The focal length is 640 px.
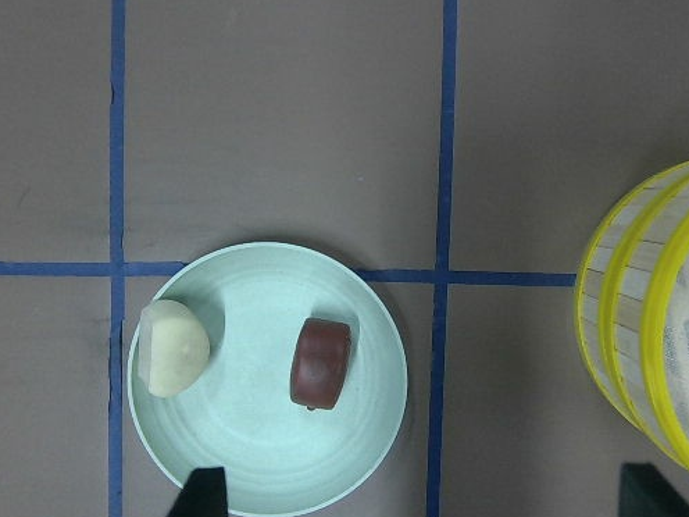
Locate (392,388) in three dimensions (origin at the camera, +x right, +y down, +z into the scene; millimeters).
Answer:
(35, 94, 467)

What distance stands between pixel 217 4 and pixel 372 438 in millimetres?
335

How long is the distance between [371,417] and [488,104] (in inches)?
9.66

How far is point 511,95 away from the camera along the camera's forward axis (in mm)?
466

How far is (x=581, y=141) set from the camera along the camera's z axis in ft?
1.530

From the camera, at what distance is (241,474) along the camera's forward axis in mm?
484

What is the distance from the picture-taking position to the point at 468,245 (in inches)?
18.69

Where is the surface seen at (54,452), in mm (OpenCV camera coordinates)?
(-219, 147, 497)

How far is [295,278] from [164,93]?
0.165 metres

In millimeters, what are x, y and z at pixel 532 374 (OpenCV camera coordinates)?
(141, 87, 480)

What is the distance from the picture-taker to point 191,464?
0.479m

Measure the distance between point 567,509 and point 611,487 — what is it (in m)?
0.038

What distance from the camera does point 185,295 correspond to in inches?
18.63

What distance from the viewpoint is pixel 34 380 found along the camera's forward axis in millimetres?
494

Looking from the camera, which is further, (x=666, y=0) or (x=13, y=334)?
(x=13, y=334)

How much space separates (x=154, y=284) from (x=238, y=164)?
0.109 meters

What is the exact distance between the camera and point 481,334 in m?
0.479

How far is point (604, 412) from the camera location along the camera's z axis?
0.480m

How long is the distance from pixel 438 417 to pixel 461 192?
170 millimetres

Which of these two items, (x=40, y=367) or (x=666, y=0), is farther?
(x=40, y=367)
